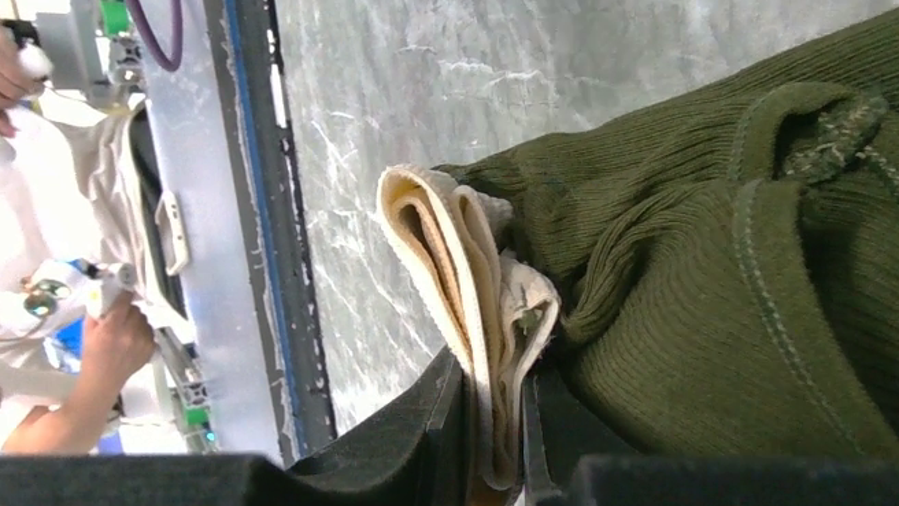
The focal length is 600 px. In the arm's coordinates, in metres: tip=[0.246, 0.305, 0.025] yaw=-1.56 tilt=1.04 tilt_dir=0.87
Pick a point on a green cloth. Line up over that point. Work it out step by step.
Green cloth: at (806, 236)
Spot straight below the gripper: (547, 342)
Offset right in the picture ≈ 0.076 m
Offset up in the picture ≈ 0.043 m
Picture right, in the arm's axes = (cos(yaw), sin(yaw)) = (cos(-1.56), sin(-1.56)) = (0.011, -1.000)
Picture up, in the arm's axes = (-sin(yaw), cos(yaw)) = (1.000, 0.011)
Move = offset right × picture right + offset up × picture up = 0.076 × (0.011, -1.000) + 0.043 × (1.000, 0.011) = (0.044, -0.076) m
New position = tip + move = (0.246, 0.305) + (0.044, -0.076) = (0.290, 0.229) m
Length of the move = √(0.044² + (-0.076)²) = 0.088 m
Lined up to begin with (within 0.02 m)? 0.088 ≥ 0.02, so no
